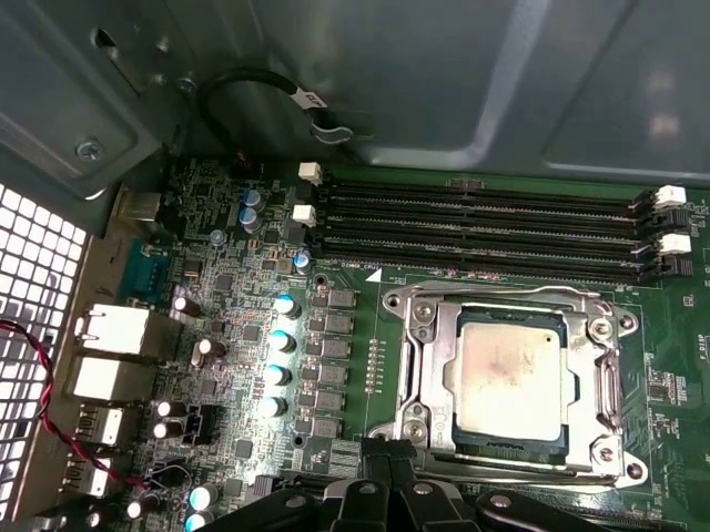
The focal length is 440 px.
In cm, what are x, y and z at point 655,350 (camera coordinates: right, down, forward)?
(12.0, 3.1, 17.3)

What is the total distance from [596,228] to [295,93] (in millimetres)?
135

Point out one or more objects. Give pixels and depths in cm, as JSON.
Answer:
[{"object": "green motherboard", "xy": [256, 334], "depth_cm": 18.6}, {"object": "cpu cover", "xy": [605, 382], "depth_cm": 16.6}]

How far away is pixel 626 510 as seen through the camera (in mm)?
158

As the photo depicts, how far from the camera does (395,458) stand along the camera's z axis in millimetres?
135

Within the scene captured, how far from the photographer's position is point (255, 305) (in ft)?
0.62

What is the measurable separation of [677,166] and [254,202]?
17.9cm

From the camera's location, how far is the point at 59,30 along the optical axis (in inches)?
4.34

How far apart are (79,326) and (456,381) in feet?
0.47

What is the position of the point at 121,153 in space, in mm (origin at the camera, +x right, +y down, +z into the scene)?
(-79, -41, 150)

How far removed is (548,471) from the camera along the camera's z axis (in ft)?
0.53

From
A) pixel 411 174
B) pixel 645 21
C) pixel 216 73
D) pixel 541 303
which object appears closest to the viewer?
pixel 645 21

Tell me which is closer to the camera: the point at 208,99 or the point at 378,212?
the point at 208,99

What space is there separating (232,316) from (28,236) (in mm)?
79

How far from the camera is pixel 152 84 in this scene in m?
0.15

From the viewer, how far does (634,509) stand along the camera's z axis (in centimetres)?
15.8

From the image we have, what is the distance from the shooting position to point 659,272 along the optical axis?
0.17 metres

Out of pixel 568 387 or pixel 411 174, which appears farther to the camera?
pixel 411 174
